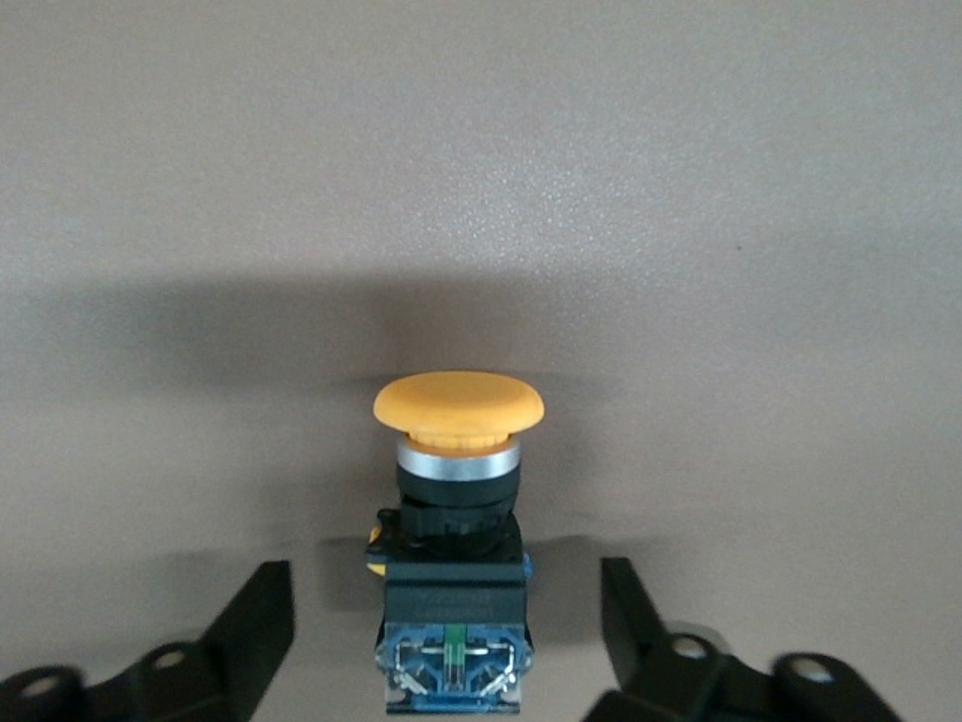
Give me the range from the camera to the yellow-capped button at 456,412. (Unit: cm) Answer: Approx. 12 cm.
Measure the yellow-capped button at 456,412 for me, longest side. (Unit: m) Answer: Approx. 0.04 m.
